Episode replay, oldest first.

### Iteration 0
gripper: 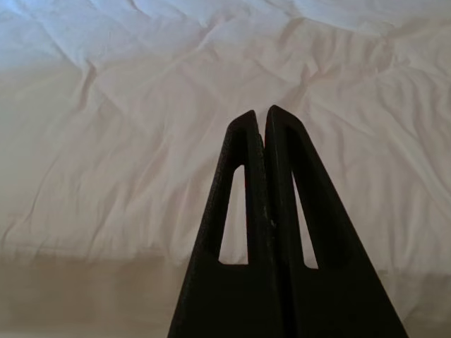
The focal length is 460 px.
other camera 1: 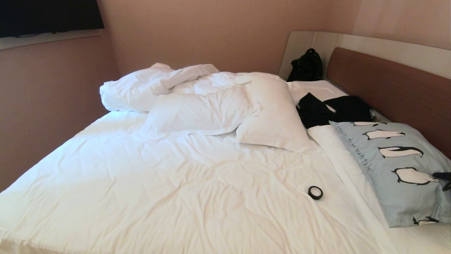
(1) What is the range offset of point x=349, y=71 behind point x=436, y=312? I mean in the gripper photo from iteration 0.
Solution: 17 cm, approximately.
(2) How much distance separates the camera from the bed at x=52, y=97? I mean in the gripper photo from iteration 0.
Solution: I'd estimate 64 cm.

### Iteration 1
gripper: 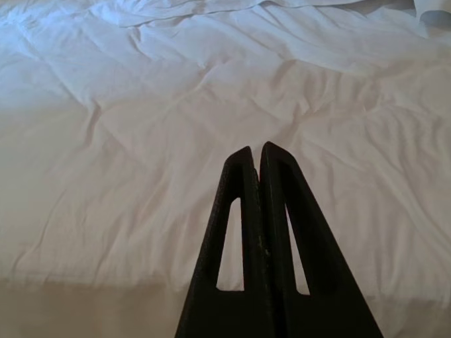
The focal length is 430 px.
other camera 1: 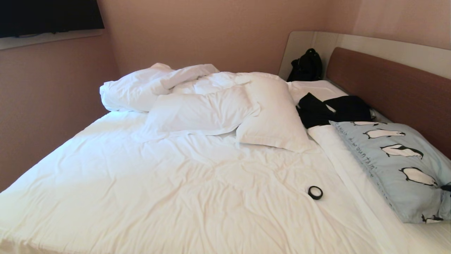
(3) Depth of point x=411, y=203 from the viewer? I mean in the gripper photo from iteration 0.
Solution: The camera is 51 cm from point x=411, y=203.
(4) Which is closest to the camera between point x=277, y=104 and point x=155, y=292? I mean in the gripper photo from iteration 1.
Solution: It looks like point x=155, y=292 is nearer.
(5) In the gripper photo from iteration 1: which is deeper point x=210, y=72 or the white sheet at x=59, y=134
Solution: Point x=210, y=72 is the farther one.
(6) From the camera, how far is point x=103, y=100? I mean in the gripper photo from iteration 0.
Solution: Approximately 63 cm.
